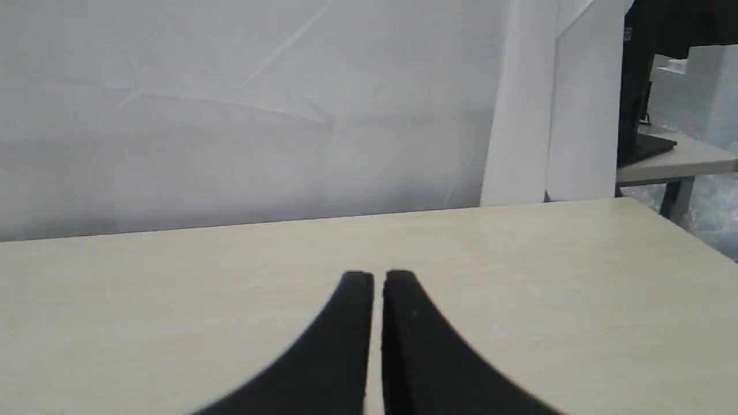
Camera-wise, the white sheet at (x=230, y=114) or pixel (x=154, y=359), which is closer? pixel (x=154, y=359)
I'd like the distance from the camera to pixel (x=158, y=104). 661 millimeters
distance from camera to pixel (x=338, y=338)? 84 millimeters
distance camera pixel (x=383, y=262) 609 millimeters
